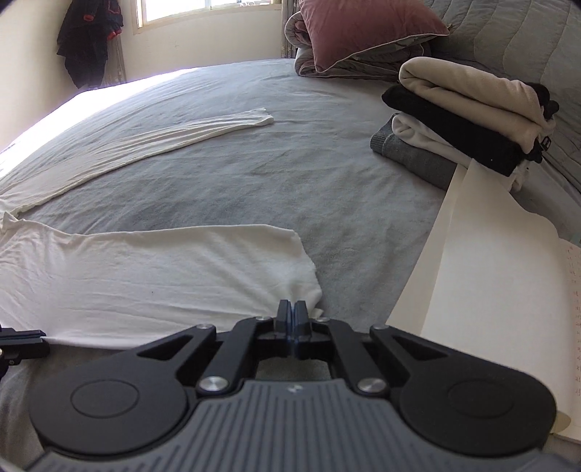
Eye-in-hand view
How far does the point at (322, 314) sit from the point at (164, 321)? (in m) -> approximately 0.106 meters
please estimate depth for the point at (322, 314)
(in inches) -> approximately 6.6 inches
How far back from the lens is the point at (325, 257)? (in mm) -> approximately 205 millimeters
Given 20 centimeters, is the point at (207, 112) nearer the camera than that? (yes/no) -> no
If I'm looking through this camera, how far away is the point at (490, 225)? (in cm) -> approximately 20.1 centimeters
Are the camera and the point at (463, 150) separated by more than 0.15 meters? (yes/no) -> yes
